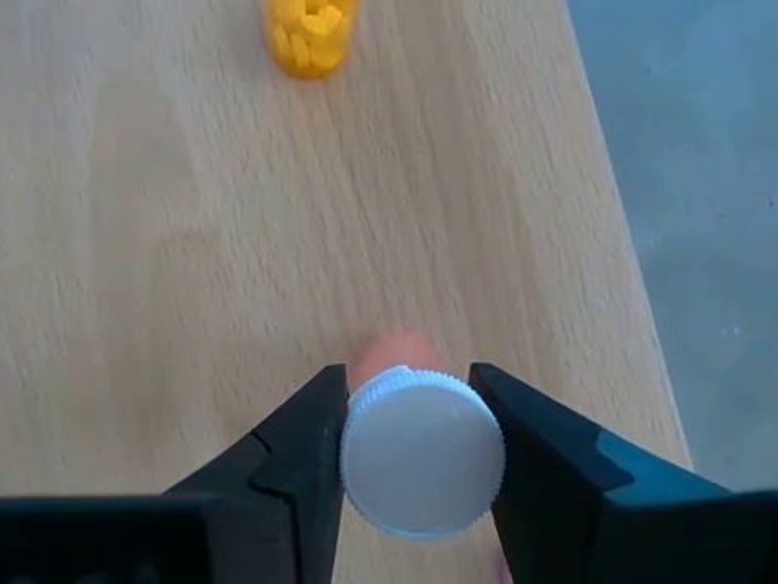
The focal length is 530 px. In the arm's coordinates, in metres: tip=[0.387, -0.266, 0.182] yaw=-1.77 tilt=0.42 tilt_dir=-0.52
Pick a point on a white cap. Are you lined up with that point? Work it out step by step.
White cap: pixel (423, 441)
Spot straight below the gripper: (417, 384)
Gap right in the image ≈ -0.005 m
Gap up in the image ≈ -0.006 m
Image right, in the arm's axes = (cos(yaw), sin(yaw)) = (cos(-1.77), sin(-1.77)) = (-0.198, -0.980)
Image up, in the arm's axes = (-sin(yaw), cos(yaw)) = (0.980, -0.198)
Move = gap right · image right + gap up · image up = -0.005 · (-0.198, -0.980) + (-0.006) · (0.980, -0.198) = (-0.005, 0.006) m
New position = tip + move = (0.387, -0.266) + (-0.005, 0.006) = (0.382, -0.260) m
Distance to move = √((-0.005)² + 0.006²) = 0.008 m
Lined up (within 0.02 m)? 0.008 < 0.02, so yes
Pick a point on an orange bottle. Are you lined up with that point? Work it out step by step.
Orange bottle: pixel (307, 23)
Spot straight below the gripper: (417, 384)
Gap right in the image ≈ -0.023 m
Gap up in the image ≈ 0.085 m
Image right, in the arm's axes = (cos(yaw), sin(yaw)) = (cos(-1.77), sin(-1.77)) = (-0.198, -0.980)
Image up, in the arm's axes = (-sin(yaw), cos(yaw)) = (0.980, -0.198)
Move = gap right · image right + gap up · image up = -0.023 · (-0.198, -0.980) + 0.085 · (0.980, -0.198) = (0.088, 0.006) m
New position = tip + move = (0.387, -0.266) + (0.088, 0.006) = (0.475, -0.260) m
Distance to move = √(0.088² + 0.006²) = 0.088 m
Lined up (within 0.02 m)? 0.088 ≥ 0.02, so no
